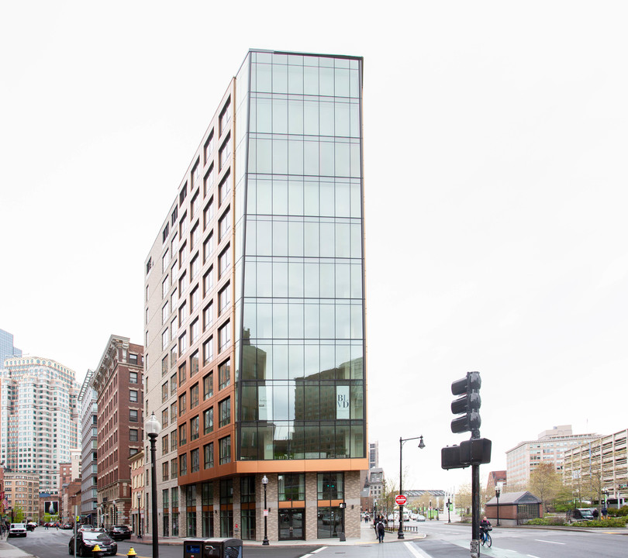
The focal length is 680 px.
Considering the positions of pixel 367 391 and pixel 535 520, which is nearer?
pixel 367 391

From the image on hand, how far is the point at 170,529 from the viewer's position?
77.1 metres

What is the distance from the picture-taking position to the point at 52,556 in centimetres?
4047

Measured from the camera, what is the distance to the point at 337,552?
37.8m

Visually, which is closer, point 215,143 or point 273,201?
point 273,201

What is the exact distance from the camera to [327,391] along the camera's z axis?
178ft

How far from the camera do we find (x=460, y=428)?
13.9 meters

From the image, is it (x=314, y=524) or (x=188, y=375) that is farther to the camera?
(x=188, y=375)

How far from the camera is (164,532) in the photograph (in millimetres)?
79062

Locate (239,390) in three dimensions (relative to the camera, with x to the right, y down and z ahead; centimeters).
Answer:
(-593, 881, 5409)

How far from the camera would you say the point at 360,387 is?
54.8m

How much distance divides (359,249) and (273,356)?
37.5ft

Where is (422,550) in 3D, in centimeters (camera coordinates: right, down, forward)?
(560, 1397, 3509)

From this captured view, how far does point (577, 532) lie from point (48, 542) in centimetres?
5059

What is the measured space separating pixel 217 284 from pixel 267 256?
783 centimetres

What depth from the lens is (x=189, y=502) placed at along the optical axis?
7038 cm

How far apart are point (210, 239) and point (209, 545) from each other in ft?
155

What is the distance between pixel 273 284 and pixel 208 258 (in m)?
13.0

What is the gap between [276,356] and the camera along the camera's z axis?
54.3 meters

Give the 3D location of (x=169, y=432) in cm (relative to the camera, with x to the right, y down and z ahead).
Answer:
(-1677, 1785, 7919)

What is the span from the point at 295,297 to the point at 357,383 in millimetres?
8513
